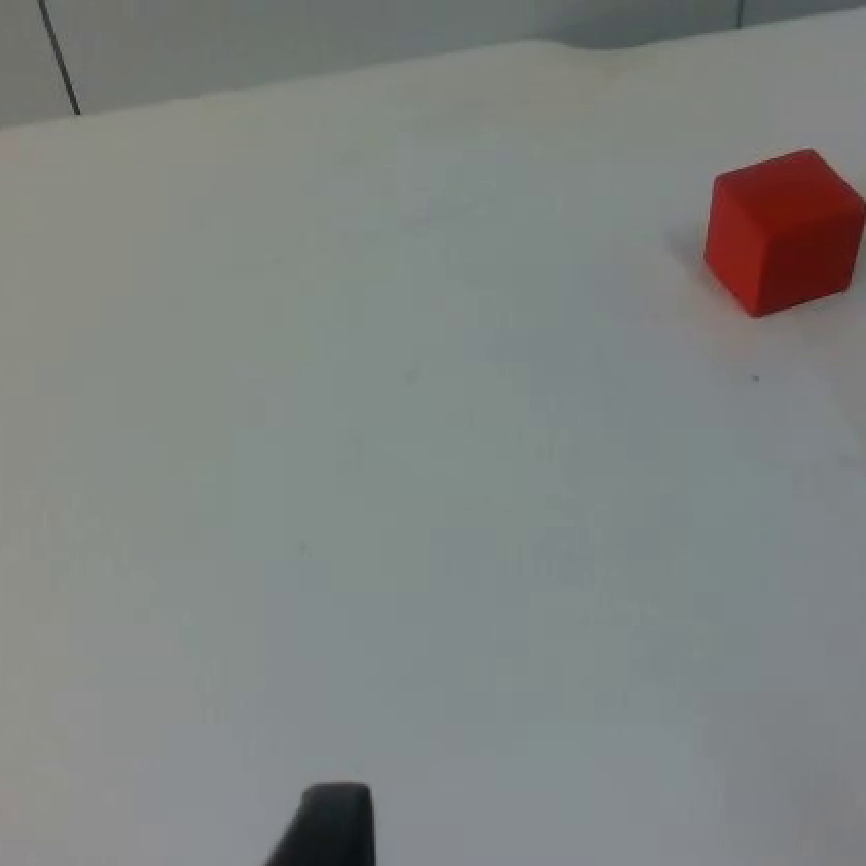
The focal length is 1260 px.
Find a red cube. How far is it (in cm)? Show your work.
Location: (788, 221)
Opposite edges: (765, 161), (807, 301)
Size in pixels = √((807 − 765)² + (301 − 161)²) = 146 px
Real size ≈ 6.5 cm
Depth = focal length × real size ÷ size in pixels = 1260 × 6.5 ÷ 146 = 56.1 cm
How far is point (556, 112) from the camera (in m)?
0.700
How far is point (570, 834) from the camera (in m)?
0.420
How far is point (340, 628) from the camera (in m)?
0.482
